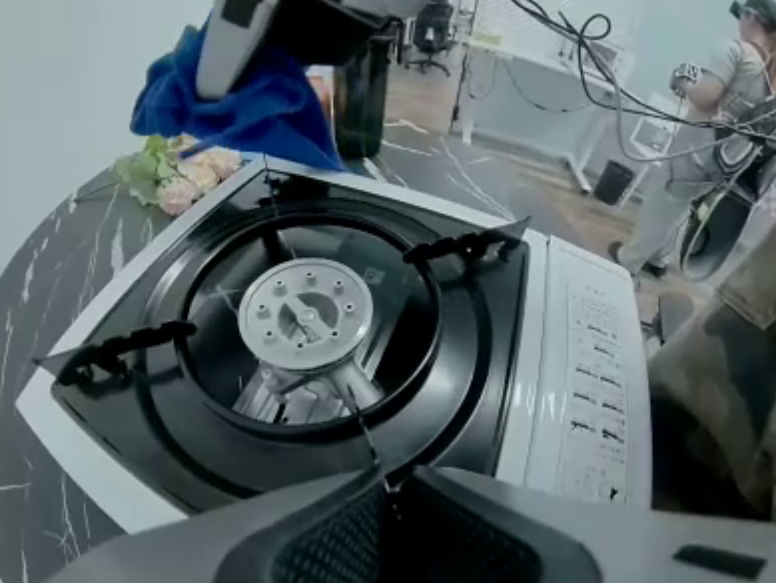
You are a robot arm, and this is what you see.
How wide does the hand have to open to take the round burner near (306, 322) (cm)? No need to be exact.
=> about 7 cm
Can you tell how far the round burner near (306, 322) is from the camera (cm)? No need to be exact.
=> about 15 cm
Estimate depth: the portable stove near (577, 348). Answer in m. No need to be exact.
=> about 0.15 m
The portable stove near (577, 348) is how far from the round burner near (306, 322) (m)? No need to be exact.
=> about 0.14 m
